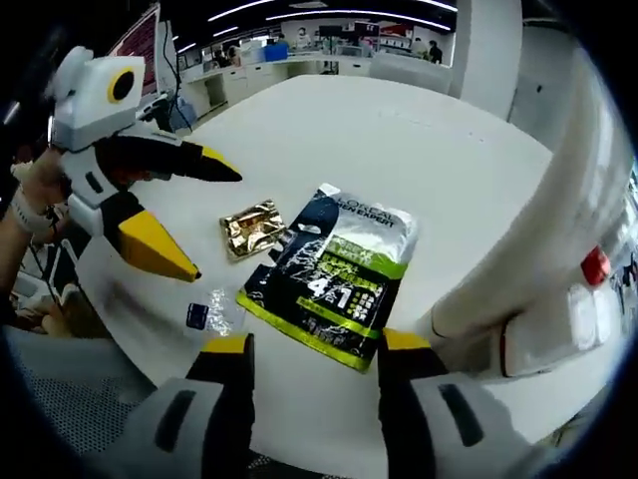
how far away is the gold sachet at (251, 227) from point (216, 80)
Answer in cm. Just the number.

353.7

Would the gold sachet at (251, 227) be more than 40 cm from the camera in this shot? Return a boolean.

False

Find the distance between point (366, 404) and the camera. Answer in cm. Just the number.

10.7

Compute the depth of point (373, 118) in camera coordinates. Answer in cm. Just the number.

37.8

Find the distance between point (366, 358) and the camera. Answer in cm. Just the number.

12.7

